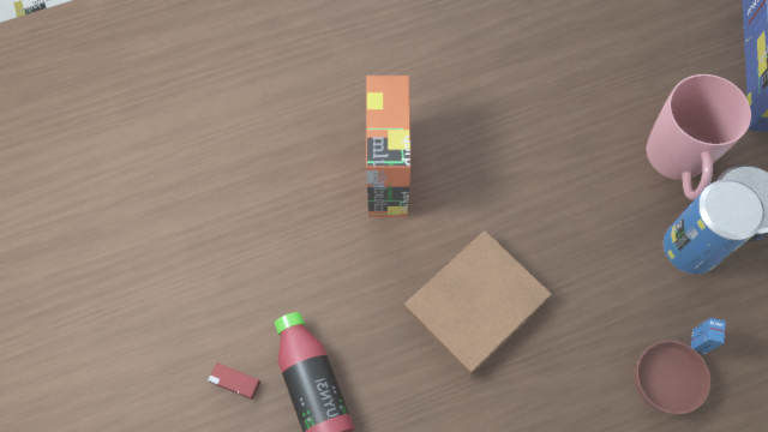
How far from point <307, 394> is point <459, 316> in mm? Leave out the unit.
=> 183
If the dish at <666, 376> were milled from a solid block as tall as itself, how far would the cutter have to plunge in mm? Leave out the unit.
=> 15
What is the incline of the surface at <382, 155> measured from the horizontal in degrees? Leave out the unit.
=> 0
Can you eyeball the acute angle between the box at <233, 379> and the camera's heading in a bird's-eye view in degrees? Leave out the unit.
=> 69
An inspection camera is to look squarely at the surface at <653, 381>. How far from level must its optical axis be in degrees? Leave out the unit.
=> 90
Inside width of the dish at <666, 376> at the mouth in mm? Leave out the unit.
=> 75
